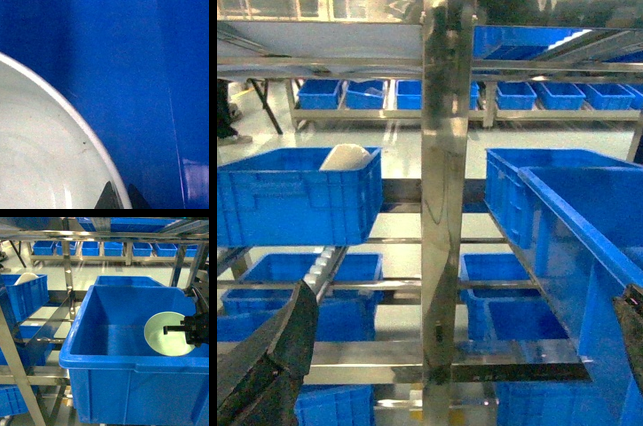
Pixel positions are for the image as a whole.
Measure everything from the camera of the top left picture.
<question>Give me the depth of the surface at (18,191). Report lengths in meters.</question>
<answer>0.113 meters</answer>
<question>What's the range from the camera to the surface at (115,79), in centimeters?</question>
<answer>20.9 centimeters</answer>
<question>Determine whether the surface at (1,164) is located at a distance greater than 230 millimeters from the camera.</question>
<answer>nope</answer>
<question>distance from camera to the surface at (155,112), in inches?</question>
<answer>7.6 inches</answer>
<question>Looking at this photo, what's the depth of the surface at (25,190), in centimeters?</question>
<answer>11.3 centimeters</answer>
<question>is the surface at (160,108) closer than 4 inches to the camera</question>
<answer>nope</answer>
